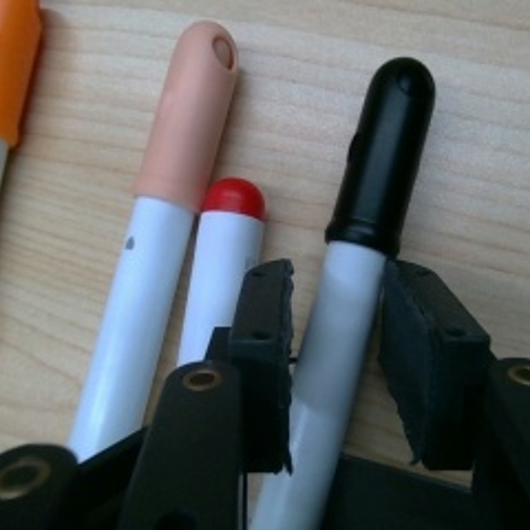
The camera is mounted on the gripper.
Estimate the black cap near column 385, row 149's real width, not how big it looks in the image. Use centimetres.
Probably around 1.3 centimetres.
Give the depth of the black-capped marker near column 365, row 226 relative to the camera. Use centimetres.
Somewhere near 8.7 centimetres.
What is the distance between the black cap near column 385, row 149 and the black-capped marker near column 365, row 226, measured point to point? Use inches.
Looks like 0.6 inches.
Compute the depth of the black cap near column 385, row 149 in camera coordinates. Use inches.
Depth: 3.5 inches.
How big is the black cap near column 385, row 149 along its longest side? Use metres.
0.036 metres.
